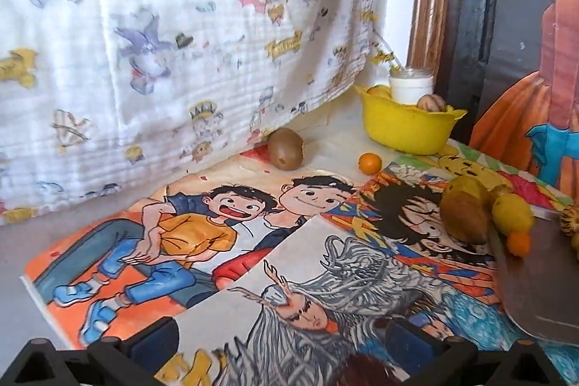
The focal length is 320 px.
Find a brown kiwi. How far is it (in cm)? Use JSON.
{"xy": [285, 144], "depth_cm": 41.8}
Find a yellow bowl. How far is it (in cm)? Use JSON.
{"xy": [414, 130], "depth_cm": 49.8}
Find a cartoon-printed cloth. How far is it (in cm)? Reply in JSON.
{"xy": [91, 67], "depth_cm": 18.5}
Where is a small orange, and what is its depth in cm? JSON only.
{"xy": [370, 161], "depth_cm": 44.6}
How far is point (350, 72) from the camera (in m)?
0.522
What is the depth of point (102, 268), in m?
0.237
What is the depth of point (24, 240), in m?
0.223
